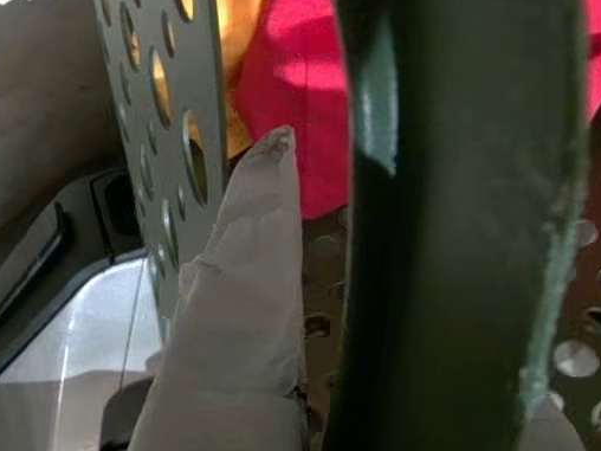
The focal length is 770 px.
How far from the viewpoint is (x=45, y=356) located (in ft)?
1.33

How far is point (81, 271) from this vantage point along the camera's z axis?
0.37 metres

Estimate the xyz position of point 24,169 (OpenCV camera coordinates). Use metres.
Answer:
(-0.242, -0.049, 0.653)

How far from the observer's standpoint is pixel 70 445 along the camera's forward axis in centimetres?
45.9

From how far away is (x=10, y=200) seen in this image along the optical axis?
662 mm

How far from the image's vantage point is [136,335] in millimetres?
428

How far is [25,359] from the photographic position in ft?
1.32

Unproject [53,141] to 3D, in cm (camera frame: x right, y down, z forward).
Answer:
(-21.5, -7.3, 65.0)

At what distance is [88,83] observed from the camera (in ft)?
2.08

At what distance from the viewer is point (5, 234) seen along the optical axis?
2.136ft

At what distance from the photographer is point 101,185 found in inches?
15.94
